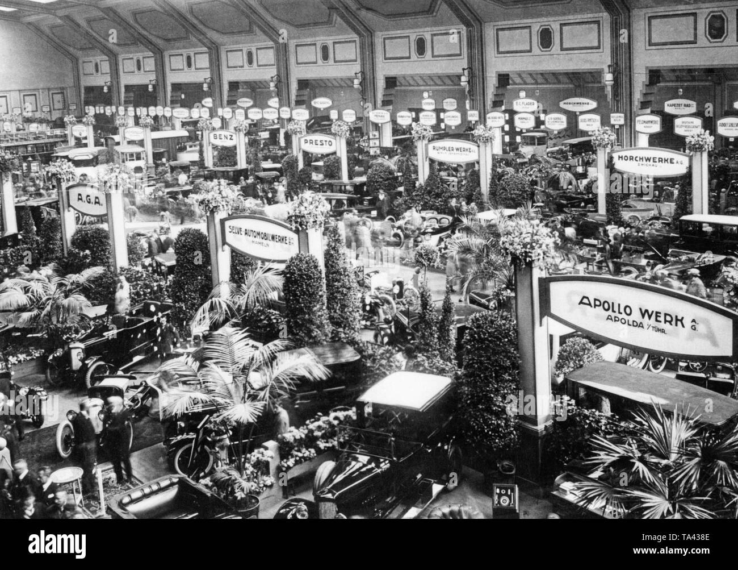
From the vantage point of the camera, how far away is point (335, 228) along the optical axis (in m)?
11.0

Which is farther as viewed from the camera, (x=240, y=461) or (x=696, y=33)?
(x=696, y=33)

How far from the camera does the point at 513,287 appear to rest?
31.7ft

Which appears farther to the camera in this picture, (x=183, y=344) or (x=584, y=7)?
(x=584, y=7)

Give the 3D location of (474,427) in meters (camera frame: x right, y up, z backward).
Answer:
(1.02, -1.36, -7.94)

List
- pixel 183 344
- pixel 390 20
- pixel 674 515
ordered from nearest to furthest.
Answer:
1. pixel 674 515
2. pixel 183 344
3. pixel 390 20

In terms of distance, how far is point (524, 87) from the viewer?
24.3m

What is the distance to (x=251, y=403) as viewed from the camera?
8.73m

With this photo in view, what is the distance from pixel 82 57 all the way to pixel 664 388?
15.1 meters

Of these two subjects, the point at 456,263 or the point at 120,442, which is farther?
the point at 456,263

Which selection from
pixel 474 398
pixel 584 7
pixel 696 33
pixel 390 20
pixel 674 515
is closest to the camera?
pixel 674 515

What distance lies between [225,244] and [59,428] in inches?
138

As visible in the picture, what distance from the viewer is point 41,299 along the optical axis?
11.9 meters

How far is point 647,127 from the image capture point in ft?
56.0

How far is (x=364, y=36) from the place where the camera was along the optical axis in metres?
22.3

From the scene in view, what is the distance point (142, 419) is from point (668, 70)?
1294 centimetres

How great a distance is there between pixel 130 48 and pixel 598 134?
11.9 m

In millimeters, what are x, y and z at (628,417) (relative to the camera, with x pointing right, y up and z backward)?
(2401, -1228, -7641)

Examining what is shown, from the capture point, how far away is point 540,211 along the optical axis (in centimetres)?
1505

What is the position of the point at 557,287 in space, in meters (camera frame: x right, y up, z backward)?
(1.73, -0.03, -7.59)

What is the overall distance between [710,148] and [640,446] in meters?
6.91

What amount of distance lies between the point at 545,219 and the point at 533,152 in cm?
974

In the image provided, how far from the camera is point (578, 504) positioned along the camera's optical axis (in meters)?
7.21
